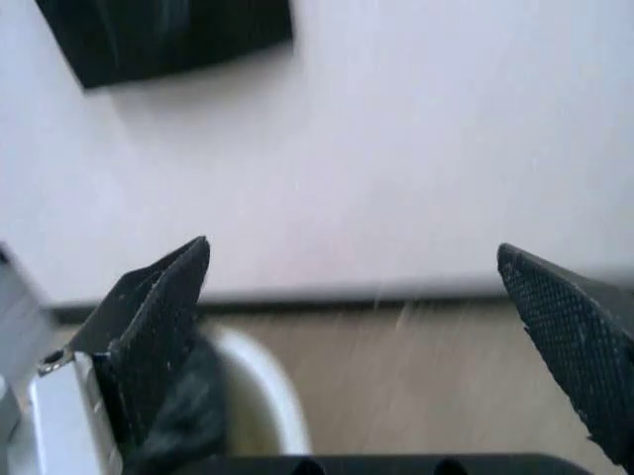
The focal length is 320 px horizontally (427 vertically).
Identify whichever of point (23,187) and point (155,97) lies farther from the camera. Tell me briefly.
Point (23,187), by depth.
depth from camera for point (380,264)
Tell me briefly.
That's 589 millimetres.
What's the additional depth of point (365,287) compared with point (611,378)? Tell me briefly.
Point (365,287) is farther by 548 millimetres.
Could you work out the distance between point (620,191) and point (23,187)? Tell me briefly.
About 1005 millimetres apart.
What's the depth of point (460,391) in this frame? Tell me briefly.
Estimated at 536 millimetres.
